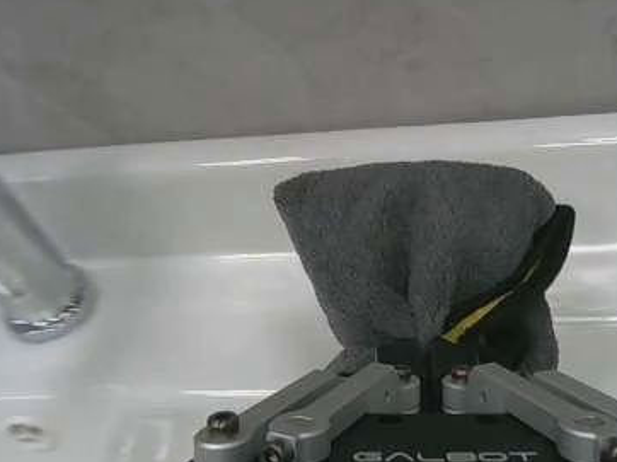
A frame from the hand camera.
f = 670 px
Question: Can you tell how far the surface at (251, 345) is from the camera? Give it in cm.
Answer: Depth: 35.1 centimeters.

Question: Going by depth from the camera, is the surface at (369, 9) the nearer one relative to the surface at (224, 326)?
Answer: yes

Question: Let me check the distance from the surface at (595, 109) to the surface at (4, 108). Give it in cm.
Answer: Estimated: 31.6 centimeters.

Question: What's the distance to the surface at (45, 34) from the camera position? Give it in cm.
Answer: I'd say 34.1 centimeters.

Question: What's the straight distance from the surface at (207, 319) over to the surface at (224, 326)? Give it in cm.
Answer: I'd say 1.1 centimeters.

Question: depth from camera for the surface at (4, 108)
Give it in cm.
Answer: I'd say 38.0 centimeters.

